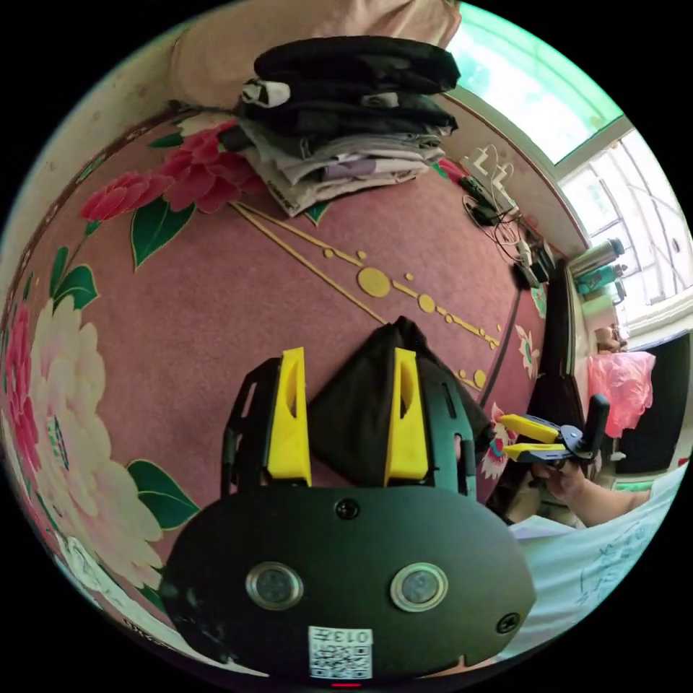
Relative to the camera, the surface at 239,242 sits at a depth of 25 centimetres.
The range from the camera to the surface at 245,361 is 23 centimetres.
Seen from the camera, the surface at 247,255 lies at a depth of 25 centimetres.
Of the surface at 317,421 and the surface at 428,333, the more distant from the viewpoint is the surface at 428,333.
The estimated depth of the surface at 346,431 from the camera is 23 centimetres.
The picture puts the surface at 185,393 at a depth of 20 centimetres.
